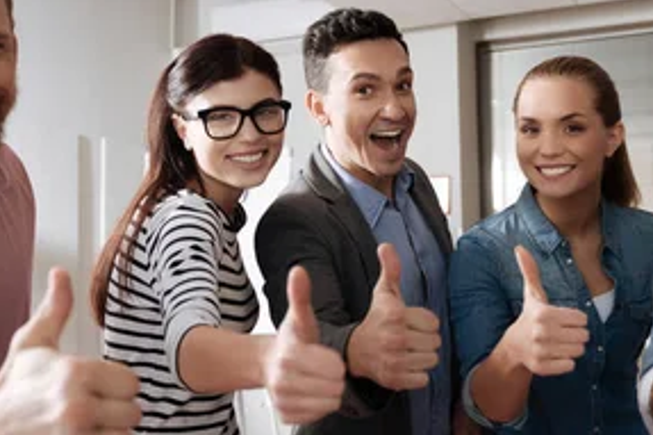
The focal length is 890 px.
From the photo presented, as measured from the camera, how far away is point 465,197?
5.54 m

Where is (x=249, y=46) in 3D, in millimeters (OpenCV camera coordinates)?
(-153, -343, 1810)

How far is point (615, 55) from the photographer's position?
5487 mm

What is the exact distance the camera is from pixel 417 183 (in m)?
1.97

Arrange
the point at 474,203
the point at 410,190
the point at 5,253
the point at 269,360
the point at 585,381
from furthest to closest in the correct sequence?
the point at 474,203 > the point at 410,190 > the point at 585,381 > the point at 5,253 > the point at 269,360

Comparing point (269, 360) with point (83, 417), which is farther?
point (269, 360)

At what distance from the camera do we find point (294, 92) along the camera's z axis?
6030 millimetres

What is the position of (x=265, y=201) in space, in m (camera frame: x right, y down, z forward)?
(-0.38, -0.10, 5.65)

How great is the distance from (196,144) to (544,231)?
0.70 metres

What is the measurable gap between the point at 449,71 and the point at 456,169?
2.06 ft

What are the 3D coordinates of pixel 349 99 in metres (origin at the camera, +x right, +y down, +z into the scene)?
(0.05, -0.24, 1.79)

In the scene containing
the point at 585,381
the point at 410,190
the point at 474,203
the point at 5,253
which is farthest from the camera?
the point at 474,203

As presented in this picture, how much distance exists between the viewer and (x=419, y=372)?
1.24 metres

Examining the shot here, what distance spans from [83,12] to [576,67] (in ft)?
14.4

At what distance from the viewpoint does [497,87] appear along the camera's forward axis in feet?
19.0

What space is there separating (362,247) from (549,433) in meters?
0.49

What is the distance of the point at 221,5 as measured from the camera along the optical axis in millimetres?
6571

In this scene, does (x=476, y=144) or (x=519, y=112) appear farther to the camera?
(x=476, y=144)

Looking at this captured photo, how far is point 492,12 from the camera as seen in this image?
17.6ft

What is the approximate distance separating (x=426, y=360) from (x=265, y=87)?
2.46ft

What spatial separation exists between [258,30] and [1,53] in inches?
199

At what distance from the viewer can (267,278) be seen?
1.57 metres
